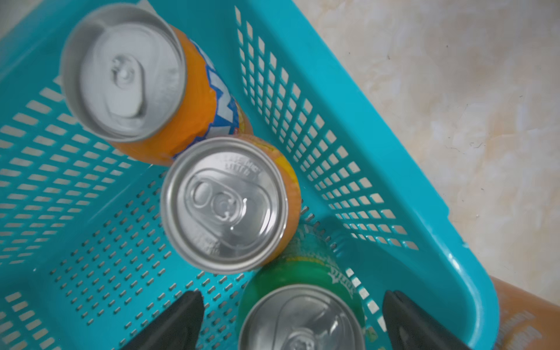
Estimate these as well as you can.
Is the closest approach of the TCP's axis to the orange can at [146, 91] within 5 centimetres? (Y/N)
N
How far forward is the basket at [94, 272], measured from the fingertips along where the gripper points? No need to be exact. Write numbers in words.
eight centimetres
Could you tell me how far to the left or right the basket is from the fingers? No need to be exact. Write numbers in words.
left by twenty centimetres
